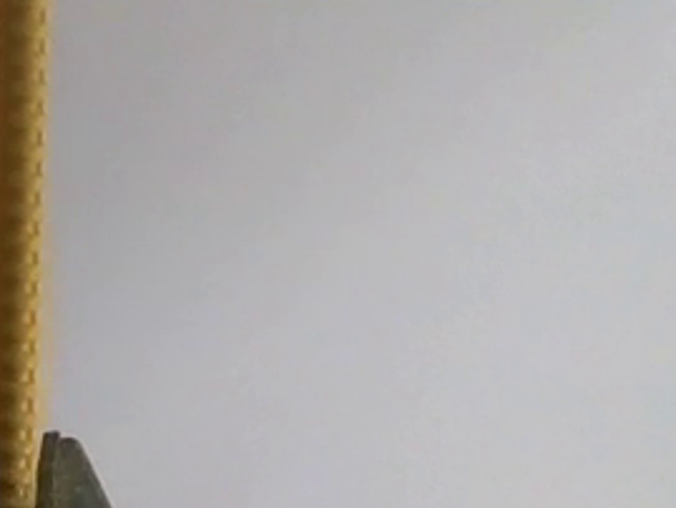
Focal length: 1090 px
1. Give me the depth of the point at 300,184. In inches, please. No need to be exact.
I'd say 24 inches.
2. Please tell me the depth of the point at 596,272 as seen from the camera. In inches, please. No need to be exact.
The point at 596,272 sits about 31 inches away.
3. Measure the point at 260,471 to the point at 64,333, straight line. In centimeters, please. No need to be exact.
Just about 27 centimeters.
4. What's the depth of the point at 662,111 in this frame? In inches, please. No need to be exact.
Depth: 26 inches.
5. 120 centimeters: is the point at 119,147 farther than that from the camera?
no
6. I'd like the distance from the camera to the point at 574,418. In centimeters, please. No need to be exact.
Somewhere near 95 centimeters.
